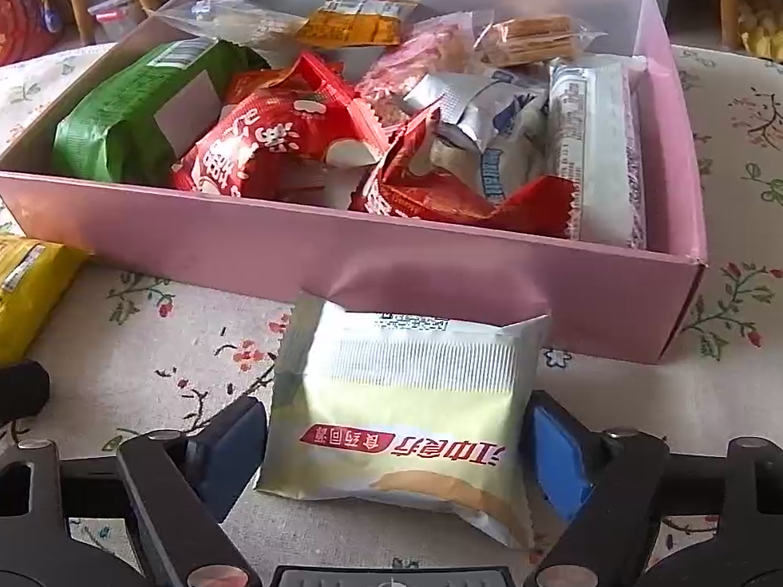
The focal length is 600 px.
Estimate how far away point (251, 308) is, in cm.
19.7
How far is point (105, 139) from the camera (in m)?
0.200
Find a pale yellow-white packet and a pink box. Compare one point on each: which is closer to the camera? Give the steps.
Pale yellow-white packet: at (410, 415), depth ≈ 13.1 cm
Pink box: at (313, 238), depth ≈ 16.8 cm
Compare the depths: 13.1 < 16.8
Closer to the camera: pale yellow-white packet
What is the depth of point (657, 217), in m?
0.185
